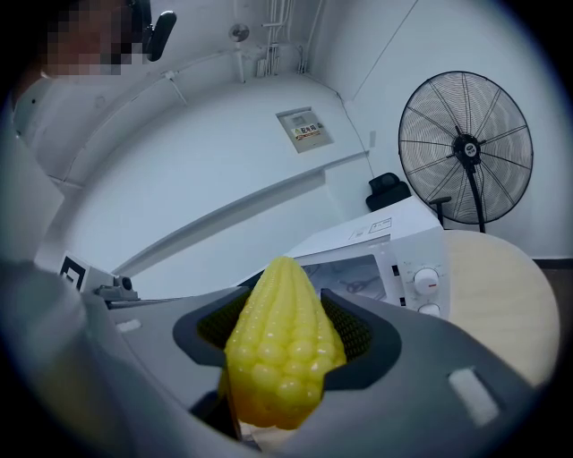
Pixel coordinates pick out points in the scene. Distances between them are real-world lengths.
Measure the spot at (251, 139) to the spot at (379, 196), straight line. Round it. -> roughly 138 centimeters
Depth estimate for the spot at (389, 227), please. Round it. -> roughly 22 centimeters
Determine the distance from the spot at (278, 268) to the spot at (271, 237). Round it. -> roughly 117 centimeters
